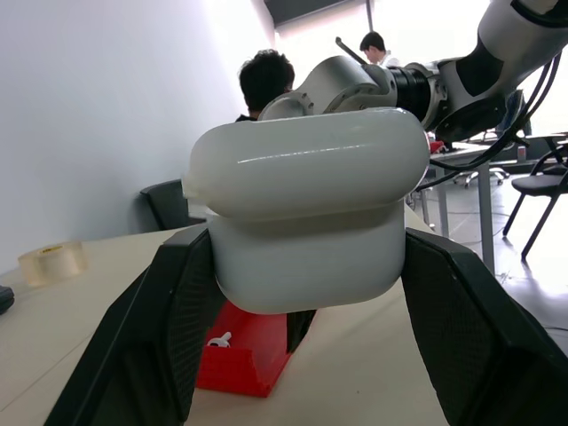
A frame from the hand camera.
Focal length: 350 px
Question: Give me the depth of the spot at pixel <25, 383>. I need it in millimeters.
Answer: 354 millimeters from the camera.

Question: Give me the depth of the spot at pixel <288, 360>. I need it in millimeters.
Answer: 305 millimeters from the camera.

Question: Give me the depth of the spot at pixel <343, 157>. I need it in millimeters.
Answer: 73 millimeters from the camera.

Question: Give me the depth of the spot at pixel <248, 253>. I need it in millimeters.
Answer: 84 millimeters from the camera.

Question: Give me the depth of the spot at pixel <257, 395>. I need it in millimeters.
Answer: 263 millimeters from the camera.

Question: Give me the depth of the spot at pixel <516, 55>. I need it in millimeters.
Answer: 275 millimeters from the camera.

